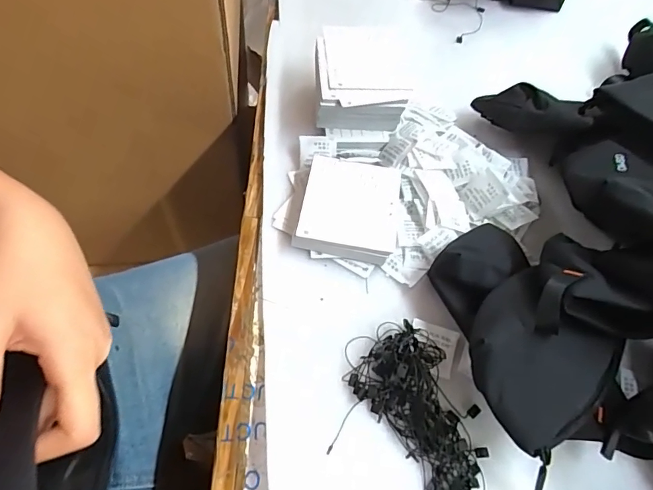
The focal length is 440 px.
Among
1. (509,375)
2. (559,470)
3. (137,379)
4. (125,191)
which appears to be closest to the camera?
(509,375)

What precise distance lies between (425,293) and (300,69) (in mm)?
357

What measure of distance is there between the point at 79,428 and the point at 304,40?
1.937ft

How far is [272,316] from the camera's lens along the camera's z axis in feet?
1.258

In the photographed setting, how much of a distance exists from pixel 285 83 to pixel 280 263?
262mm

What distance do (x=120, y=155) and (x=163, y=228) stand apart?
132 mm

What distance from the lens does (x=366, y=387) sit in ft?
1.153

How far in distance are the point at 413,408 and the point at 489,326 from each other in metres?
0.088

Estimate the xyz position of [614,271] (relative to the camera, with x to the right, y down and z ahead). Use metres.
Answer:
(0.235, 0.021, 0.362)

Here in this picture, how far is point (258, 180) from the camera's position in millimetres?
470

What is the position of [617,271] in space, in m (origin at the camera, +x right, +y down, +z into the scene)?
(0.236, 0.021, 0.360)

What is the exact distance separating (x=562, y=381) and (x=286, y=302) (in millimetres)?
223

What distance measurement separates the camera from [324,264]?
416 millimetres

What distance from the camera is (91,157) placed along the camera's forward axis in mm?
606

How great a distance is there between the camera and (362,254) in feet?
1.350

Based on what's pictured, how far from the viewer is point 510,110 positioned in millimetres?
492

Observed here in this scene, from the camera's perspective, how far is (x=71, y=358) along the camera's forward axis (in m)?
0.224

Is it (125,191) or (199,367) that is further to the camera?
(125,191)

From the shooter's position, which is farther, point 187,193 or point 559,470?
point 187,193

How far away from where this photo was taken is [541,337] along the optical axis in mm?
329

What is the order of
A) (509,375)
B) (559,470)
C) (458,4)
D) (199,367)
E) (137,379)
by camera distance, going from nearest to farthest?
(509,375), (559,470), (137,379), (199,367), (458,4)

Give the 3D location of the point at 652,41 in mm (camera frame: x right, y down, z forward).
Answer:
(428, -268, 585)

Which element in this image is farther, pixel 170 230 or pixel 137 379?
pixel 170 230
